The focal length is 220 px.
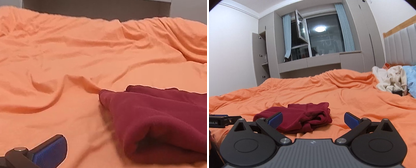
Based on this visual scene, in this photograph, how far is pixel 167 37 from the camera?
952mm

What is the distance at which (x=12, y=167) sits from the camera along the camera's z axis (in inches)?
3.38

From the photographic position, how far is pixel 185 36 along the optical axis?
925 mm

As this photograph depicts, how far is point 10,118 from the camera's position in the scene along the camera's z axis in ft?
1.081

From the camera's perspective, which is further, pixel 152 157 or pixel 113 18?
pixel 113 18

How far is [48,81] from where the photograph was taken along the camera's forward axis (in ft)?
1.789

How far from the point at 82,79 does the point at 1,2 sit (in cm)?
180.2

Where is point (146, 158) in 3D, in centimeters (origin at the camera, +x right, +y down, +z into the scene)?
(4.7, 8.5, 23.4)

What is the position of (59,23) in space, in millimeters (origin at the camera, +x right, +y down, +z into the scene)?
(-261, -342, 1201)

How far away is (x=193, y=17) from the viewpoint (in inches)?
70.12

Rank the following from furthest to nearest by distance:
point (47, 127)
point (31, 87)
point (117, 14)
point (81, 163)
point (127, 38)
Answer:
point (117, 14)
point (127, 38)
point (31, 87)
point (47, 127)
point (81, 163)

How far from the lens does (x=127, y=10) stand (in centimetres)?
194.4

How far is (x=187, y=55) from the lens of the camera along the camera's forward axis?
2.941 feet

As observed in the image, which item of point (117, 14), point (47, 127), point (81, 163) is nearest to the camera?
point (81, 163)

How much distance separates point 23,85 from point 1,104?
15.5cm

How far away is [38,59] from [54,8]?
56.31 inches

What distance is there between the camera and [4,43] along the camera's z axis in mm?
963

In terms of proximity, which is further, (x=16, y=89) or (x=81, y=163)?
(x=16, y=89)

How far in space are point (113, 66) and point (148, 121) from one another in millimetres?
498

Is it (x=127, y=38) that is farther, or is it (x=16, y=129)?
(x=127, y=38)

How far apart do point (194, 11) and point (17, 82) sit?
1720 mm

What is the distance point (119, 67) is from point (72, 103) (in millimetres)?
261

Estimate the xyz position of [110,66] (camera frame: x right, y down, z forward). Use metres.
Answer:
(0.023, -0.059, 0.713)
